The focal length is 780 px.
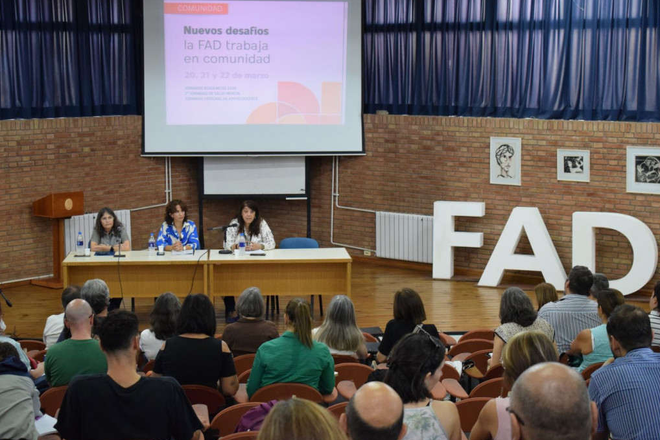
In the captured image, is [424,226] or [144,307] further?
[424,226]

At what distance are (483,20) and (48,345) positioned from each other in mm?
6940

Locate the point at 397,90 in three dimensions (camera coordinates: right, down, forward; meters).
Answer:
(0.93, -1.79, 10.79)

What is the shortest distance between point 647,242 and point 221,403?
617cm

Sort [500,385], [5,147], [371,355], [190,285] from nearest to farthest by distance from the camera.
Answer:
[500,385]
[371,355]
[190,285]
[5,147]

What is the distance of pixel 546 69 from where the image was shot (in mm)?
9588

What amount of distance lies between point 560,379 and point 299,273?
6027mm

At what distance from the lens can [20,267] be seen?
969cm

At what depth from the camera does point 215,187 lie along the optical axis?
10792mm

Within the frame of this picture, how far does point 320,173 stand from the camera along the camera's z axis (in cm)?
1130

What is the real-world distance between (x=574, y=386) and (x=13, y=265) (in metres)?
8.83

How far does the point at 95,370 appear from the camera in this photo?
13.8 ft

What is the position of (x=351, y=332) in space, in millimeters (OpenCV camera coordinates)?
(146, 758, 5265)

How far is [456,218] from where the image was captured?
10406 mm

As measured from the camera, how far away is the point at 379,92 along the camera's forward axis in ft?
35.9

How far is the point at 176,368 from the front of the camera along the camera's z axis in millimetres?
4326

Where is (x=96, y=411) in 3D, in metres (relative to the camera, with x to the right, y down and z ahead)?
(-0.93, 0.77, 3.13)

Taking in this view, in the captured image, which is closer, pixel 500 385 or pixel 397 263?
pixel 500 385

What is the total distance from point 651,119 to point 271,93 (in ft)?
15.5

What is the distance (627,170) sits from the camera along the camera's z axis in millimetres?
9100

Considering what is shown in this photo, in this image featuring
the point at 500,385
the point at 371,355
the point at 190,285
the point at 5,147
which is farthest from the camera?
the point at 5,147

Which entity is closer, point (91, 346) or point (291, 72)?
point (91, 346)

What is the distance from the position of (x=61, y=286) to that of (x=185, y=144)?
2460mm
